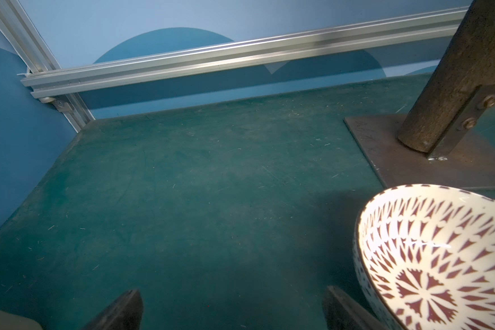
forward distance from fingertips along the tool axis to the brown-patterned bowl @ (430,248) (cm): 5.3
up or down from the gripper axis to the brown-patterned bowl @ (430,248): down
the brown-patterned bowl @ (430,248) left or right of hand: right
